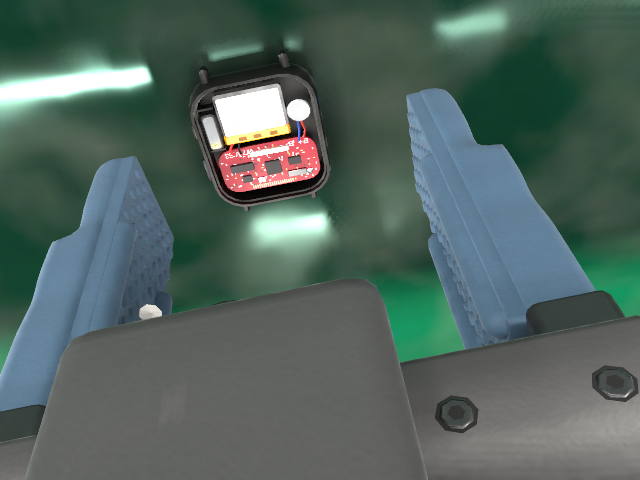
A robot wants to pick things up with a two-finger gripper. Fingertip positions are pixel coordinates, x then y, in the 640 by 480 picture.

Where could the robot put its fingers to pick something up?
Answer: [[162, 151], [358, 110]]

